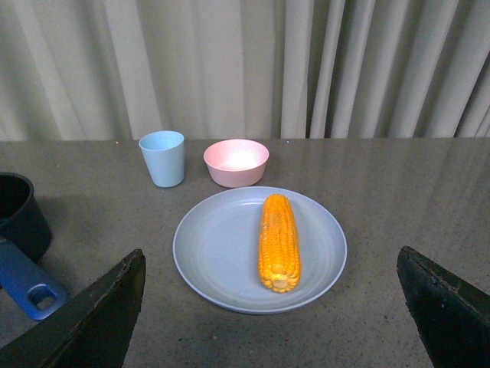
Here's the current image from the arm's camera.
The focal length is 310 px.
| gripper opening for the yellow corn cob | 1.9 inches |
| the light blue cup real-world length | 4.0 inches |
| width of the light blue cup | 2.6 inches |
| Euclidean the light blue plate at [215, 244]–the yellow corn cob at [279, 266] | 4.5 inches |
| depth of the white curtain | 24.3 inches |
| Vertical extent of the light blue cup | 3.2 inches |
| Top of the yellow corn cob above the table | 1.9 inches |
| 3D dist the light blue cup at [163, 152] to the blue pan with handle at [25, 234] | 8.6 inches |
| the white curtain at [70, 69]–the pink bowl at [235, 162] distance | 15.4 inches |
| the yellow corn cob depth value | 13.2 inches |
